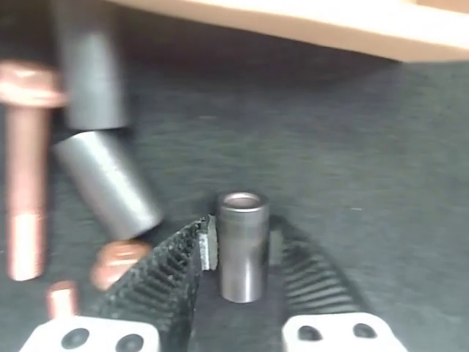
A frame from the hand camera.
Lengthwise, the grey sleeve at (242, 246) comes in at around 0.039 metres.
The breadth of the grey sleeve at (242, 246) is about 0.016 metres.
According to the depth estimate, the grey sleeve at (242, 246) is 0.107 metres from the camera.
